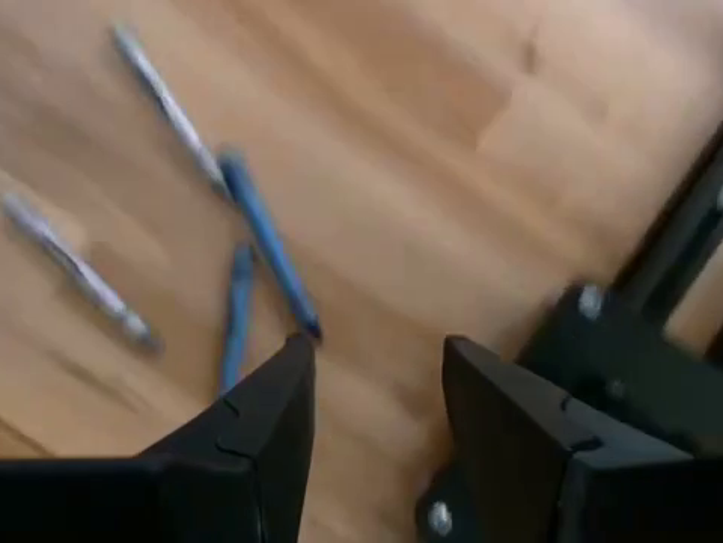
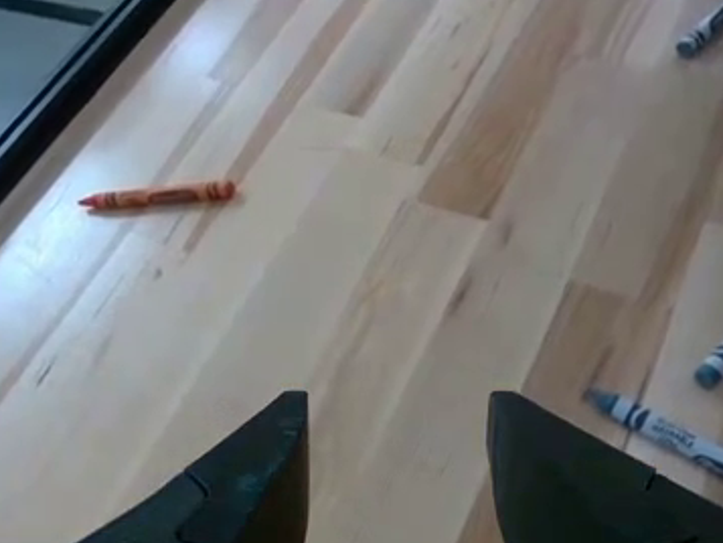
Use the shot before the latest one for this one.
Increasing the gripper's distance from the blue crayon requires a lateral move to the right.
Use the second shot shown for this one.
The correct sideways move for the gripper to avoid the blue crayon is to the left.
